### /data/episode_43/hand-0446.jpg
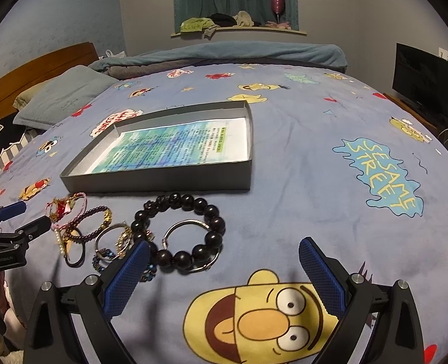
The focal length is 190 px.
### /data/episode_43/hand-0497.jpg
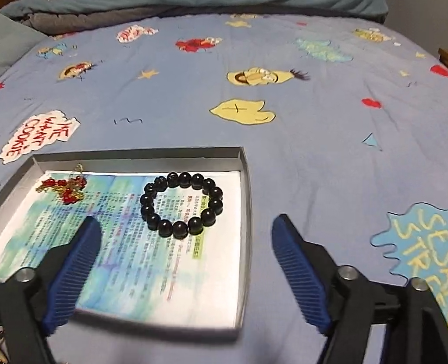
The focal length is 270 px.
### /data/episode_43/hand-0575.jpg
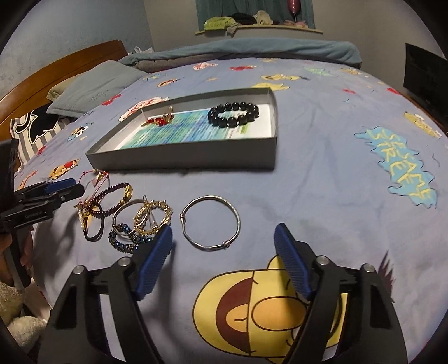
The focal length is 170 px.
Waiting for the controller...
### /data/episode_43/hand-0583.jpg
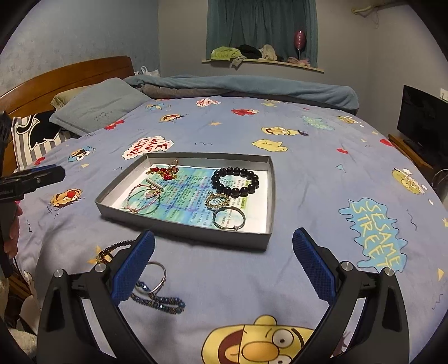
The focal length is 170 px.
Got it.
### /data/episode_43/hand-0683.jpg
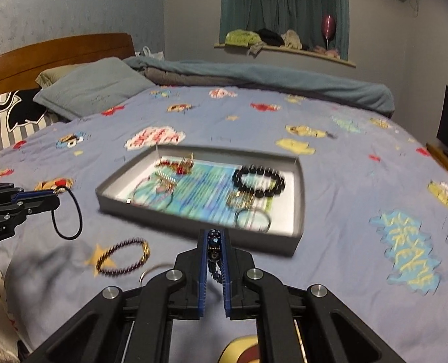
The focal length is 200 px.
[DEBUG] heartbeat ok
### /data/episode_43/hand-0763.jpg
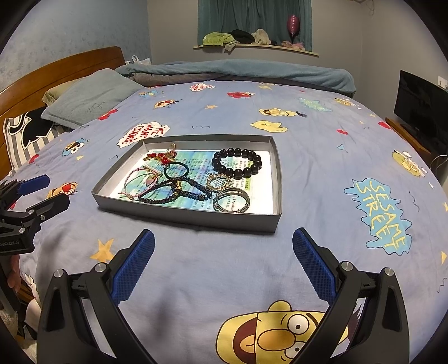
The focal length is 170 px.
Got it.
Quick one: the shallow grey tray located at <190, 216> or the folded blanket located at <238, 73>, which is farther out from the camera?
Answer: the folded blanket
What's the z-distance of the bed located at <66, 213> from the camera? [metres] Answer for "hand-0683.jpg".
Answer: 0.264 m
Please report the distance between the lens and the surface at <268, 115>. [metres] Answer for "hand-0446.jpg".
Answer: 0.336 m
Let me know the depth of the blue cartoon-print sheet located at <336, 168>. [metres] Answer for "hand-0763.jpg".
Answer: 0.279 m
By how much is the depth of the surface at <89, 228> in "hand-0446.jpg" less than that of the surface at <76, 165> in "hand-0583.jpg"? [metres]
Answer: 0.255 m
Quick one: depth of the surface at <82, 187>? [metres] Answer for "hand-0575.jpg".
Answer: 0.182 m
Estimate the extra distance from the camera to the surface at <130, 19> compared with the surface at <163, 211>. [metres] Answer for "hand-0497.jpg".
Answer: 0.642 m
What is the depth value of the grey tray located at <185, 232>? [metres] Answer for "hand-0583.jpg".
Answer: 0.214 m
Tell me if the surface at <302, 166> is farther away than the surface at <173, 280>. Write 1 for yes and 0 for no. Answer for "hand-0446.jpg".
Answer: 1
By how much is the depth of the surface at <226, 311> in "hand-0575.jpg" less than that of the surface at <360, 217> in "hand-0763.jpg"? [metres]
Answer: 0.101 m
